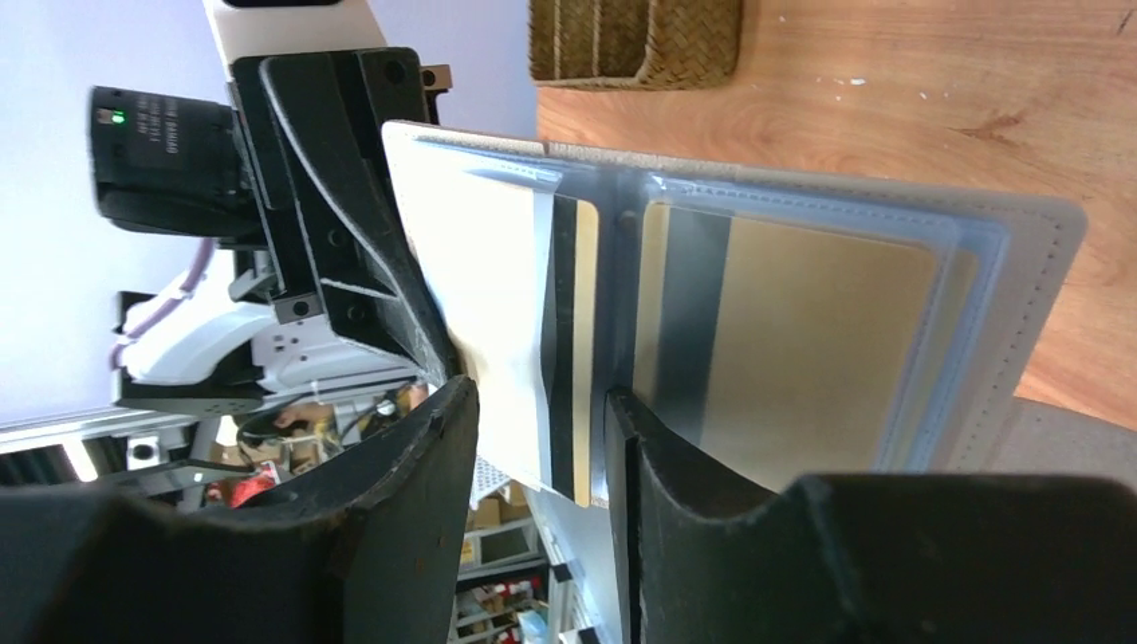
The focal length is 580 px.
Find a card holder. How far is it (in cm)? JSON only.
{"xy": [815, 307], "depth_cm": 10.7}
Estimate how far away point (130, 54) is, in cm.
63.2
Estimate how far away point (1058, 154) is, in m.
0.203
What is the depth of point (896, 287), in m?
0.097
